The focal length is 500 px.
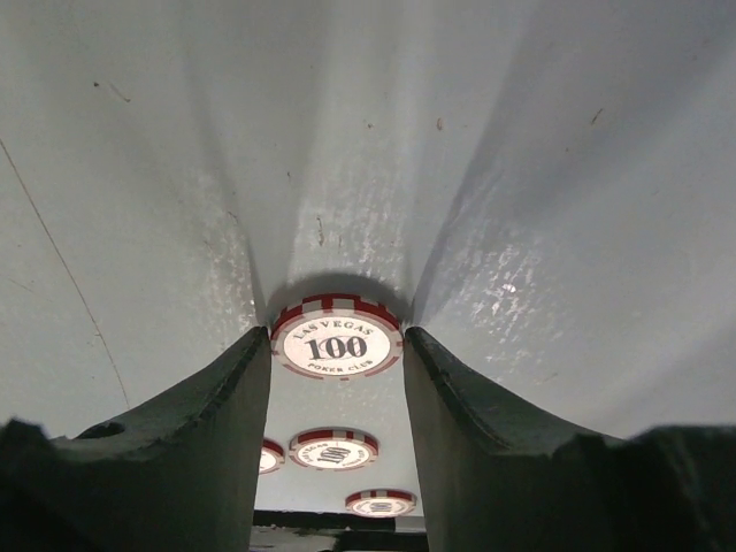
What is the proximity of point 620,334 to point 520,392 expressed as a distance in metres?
0.044

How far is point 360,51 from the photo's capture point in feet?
0.287

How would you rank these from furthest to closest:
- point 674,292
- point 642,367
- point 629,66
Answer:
1. point 642,367
2. point 674,292
3. point 629,66

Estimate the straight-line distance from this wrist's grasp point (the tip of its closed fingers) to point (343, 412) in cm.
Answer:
5.8

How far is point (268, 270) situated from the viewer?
0.427 ft

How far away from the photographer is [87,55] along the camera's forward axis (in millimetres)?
85

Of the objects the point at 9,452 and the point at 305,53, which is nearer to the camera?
the point at 9,452

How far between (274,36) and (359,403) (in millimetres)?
139

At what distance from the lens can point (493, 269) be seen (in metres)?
0.134

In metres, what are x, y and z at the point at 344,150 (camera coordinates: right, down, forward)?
(-0.005, -0.026, 0.103)

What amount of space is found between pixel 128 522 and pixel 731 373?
7.88 inches

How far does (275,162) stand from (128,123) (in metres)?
0.030

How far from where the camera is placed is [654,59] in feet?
0.300

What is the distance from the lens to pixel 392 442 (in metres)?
0.218

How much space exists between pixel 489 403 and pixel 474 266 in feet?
0.168

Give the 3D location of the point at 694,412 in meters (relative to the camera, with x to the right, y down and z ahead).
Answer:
(0.129, 0.054, 0.204)

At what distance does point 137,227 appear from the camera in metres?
0.116

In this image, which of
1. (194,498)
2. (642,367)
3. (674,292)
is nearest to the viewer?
(194,498)

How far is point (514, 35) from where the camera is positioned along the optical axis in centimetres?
8.7

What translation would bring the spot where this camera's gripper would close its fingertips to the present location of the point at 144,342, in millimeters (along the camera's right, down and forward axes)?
(-61, 3, 4)

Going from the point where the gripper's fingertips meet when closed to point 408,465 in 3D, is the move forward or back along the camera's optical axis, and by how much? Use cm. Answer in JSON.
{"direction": "forward", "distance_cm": 9.0}

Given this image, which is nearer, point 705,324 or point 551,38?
point 551,38

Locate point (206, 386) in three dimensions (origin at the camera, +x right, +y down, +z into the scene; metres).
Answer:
(-0.032, 0.022, 0.095)

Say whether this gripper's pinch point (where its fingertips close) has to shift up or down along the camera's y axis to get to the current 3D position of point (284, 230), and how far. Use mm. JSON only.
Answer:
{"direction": "up", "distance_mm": 29}

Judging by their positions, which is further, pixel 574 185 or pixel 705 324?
pixel 705 324

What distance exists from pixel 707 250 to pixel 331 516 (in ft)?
0.846

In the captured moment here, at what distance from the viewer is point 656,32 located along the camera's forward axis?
88 millimetres
